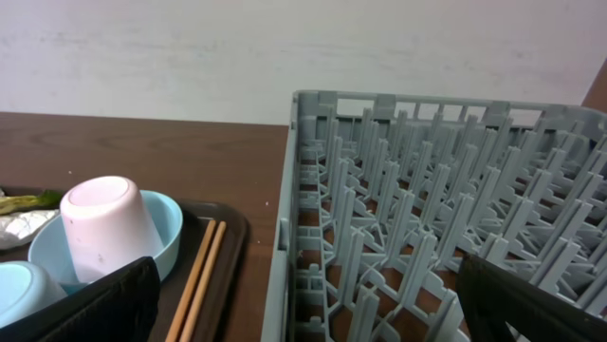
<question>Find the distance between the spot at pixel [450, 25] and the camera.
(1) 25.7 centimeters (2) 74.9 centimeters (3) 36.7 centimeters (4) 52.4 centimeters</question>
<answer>(4) 52.4 centimeters</answer>
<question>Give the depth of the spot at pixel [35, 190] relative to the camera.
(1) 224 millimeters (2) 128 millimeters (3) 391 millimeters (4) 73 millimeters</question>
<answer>(3) 391 millimeters</answer>
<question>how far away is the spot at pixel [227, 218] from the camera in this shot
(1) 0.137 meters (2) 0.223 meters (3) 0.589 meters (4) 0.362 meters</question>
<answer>(4) 0.362 meters</answer>
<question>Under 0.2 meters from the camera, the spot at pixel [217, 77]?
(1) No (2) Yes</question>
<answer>(1) No</answer>
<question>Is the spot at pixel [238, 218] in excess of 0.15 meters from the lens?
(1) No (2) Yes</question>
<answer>(2) Yes</answer>
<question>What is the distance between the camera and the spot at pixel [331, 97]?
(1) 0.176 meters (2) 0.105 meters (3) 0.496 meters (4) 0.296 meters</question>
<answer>(3) 0.496 meters</answer>
